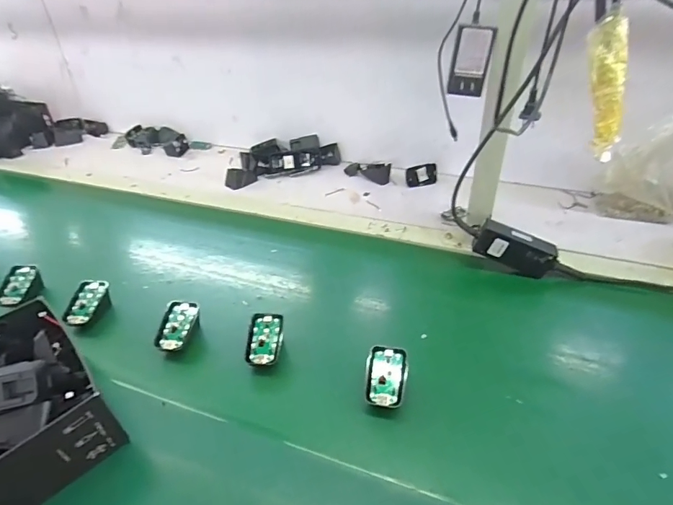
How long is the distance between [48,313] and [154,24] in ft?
2.780

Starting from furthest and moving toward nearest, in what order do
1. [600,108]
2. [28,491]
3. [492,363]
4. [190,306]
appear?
[492,363], [190,306], [28,491], [600,108]

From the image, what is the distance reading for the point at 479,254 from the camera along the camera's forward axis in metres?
0.661

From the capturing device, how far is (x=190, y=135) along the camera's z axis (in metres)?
1.142

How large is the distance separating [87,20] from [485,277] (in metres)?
1.168

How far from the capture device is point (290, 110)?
1062 millimetres

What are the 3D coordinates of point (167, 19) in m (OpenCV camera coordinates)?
(-0.409, -0.562, 1.032)

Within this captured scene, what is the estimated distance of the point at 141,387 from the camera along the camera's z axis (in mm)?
526

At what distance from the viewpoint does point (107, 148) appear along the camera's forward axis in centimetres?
115.8

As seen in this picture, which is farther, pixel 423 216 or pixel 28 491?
pixel 423 216

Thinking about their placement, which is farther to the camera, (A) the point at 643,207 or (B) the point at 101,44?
(B) the point at 101,44

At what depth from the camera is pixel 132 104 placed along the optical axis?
118.4 cm

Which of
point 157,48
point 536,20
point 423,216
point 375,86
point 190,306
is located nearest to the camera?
point 536,20

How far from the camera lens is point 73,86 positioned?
1.238 m

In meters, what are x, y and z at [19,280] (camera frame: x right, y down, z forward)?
(-0.484, 0.044, 0.652)

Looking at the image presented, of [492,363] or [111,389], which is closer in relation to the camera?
[111,389]

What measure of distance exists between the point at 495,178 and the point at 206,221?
1.719ft

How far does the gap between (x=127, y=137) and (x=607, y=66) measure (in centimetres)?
120.8

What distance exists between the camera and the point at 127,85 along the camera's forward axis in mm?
1149

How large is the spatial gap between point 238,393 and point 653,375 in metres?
0.650

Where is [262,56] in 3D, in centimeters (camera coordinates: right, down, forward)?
(-17.7, -46.9, 102.3)

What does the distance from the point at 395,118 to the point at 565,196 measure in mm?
385

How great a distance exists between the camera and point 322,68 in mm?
985
